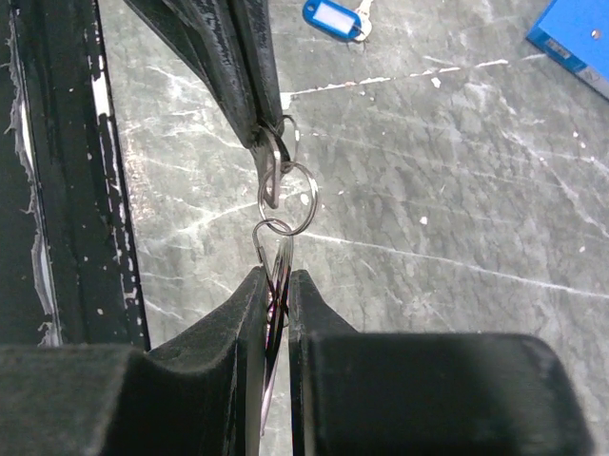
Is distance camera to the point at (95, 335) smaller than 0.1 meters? No.
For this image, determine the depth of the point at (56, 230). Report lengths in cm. Roughly 30.5 centimeters.
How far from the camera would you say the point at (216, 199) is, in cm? Roughly 31.6 centimeters.
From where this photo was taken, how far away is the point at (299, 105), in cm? Roughly 32.3 centimeters.
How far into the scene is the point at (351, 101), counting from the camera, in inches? Roughly 12.8 inches.
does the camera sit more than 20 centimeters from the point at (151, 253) Yes.
